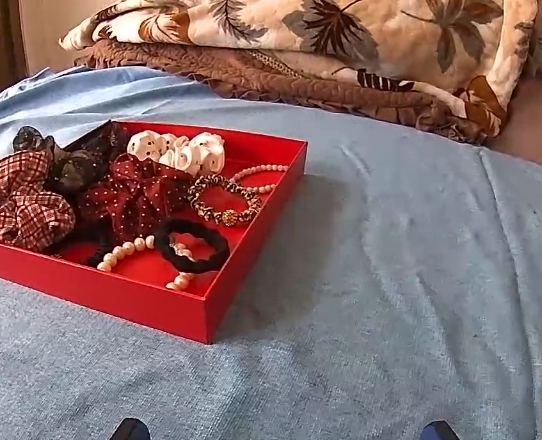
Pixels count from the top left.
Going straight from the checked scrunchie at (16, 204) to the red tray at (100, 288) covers 4.6 inches.
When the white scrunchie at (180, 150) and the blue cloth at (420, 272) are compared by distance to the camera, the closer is the blue cloth.
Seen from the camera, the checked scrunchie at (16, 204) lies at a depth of 10.1 inches.
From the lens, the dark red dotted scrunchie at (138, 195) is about 11.7 inches away.
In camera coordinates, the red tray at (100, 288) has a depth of 8.4 inches.
